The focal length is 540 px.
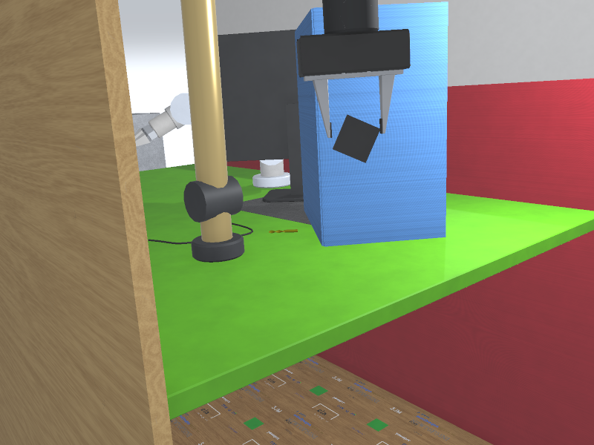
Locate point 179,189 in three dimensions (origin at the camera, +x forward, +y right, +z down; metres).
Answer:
(1.910, -0.420, -0.118)

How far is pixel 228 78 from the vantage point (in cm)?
159.0

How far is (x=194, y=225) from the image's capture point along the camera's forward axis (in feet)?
4.402

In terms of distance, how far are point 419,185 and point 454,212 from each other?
290mm

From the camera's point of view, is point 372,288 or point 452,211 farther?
point 452,211

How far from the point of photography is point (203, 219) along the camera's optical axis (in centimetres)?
101.2

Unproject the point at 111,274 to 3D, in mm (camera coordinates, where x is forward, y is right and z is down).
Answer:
(560, -194, 55)

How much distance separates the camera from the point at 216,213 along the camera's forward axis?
40.32 inches

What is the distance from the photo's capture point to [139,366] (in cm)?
54.5

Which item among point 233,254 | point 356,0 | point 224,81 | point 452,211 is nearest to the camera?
point 356,0

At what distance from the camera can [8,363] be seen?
4.211 feet

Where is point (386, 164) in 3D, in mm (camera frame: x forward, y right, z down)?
(1065, 178, -116)

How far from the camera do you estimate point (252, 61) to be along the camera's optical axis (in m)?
1.570

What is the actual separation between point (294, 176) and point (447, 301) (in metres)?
0.697

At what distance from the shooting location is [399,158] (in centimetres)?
106.5

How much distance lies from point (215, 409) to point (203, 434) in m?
0.159

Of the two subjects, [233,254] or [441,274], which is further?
[233,254]

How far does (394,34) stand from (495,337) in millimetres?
1283

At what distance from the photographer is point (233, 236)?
3.540 ft

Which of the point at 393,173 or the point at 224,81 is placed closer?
the point at 393,173

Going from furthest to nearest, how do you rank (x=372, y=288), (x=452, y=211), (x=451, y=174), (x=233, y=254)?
(x=451, y=174)
(x=452, y=211)
(x=233, y=254)
(x=372, y=288)

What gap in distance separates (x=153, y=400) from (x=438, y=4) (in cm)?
85.4

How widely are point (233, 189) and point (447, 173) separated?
929 mm
